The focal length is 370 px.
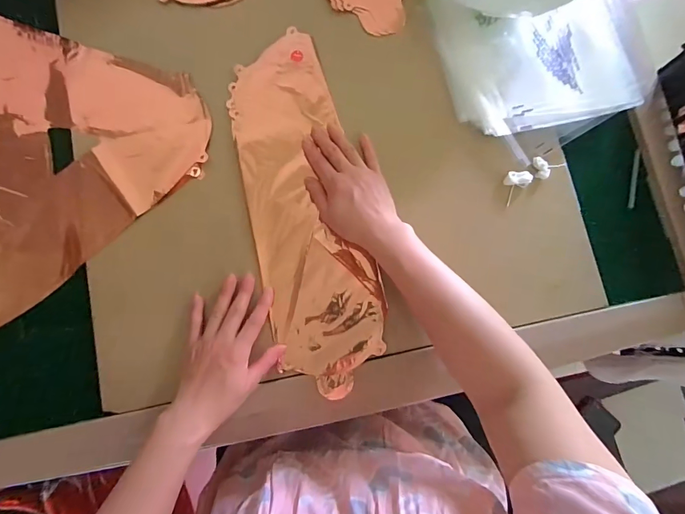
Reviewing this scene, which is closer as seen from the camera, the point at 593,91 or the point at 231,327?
the point at 231,327

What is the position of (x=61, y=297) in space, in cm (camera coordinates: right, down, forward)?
(-33.6, 4.9, 44.6)

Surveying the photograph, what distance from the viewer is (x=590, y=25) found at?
488 mm

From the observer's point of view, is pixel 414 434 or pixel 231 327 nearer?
pixel 231 327

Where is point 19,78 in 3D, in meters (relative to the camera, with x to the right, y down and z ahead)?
(-0.402, -0.222, 0.464)

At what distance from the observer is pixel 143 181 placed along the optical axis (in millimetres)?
443

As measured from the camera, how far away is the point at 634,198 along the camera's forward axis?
0.474 meters

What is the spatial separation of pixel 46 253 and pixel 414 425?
1.706ft

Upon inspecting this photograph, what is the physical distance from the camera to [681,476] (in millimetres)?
741

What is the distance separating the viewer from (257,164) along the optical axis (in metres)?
0.452

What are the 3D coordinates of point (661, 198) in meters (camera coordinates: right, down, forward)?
(0.406, -0.074, 0.475)

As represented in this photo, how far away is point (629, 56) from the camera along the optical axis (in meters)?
0.475

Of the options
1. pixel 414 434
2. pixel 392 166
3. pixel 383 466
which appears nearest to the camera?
pixel 383 466

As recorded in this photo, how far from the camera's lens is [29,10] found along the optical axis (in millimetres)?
504

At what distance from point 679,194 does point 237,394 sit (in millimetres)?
594

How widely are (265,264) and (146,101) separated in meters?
0.250

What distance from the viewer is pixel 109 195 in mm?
441

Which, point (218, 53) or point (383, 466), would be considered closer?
point (383, 466)

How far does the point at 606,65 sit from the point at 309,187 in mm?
412

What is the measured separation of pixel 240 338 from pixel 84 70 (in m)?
0.386

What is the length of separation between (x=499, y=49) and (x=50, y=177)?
0.589 metres

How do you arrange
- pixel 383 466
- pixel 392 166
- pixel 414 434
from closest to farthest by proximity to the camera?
pixel 383 466
pixel 392 166
pixel 414 434

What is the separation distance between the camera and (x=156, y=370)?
16.52 inches
